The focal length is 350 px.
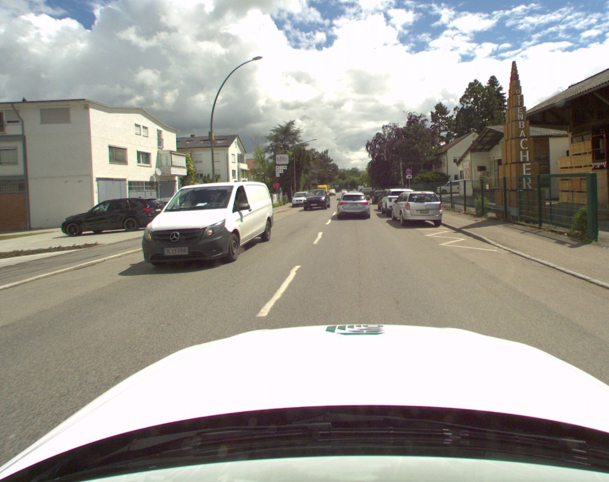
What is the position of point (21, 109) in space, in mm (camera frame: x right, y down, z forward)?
(-21717, -10274, 29470)

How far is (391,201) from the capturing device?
1922 cm

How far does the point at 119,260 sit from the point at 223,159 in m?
54.2

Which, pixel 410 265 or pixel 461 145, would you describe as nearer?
pixel 410 265

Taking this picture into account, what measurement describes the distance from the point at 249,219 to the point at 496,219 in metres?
10.0

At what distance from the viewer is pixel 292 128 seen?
59.8m

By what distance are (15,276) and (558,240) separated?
12.8m

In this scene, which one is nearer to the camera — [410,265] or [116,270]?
[410,265]

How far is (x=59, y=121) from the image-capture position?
2922cm

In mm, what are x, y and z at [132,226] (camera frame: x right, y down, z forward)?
(-8486, -834, 19230)

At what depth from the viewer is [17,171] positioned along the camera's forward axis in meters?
30.5

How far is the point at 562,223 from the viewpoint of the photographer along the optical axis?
382 inches

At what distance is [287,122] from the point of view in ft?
200

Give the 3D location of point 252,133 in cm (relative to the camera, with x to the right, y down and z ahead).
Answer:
(-880, -1869, 6185)

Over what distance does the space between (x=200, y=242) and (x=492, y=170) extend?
36015 millimetres

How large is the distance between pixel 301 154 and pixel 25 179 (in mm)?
33781

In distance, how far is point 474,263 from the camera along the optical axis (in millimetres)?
6965

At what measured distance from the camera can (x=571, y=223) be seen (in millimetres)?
9139

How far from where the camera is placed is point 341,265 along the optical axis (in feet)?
23.8

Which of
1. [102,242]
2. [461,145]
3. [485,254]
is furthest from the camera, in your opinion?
[461,145]

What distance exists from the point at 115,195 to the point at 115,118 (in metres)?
6.62

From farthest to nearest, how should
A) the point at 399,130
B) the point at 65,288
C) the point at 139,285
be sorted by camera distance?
the point at 399,130
the point at 65,288
the point at 139,285

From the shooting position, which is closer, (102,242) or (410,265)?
(410,265)
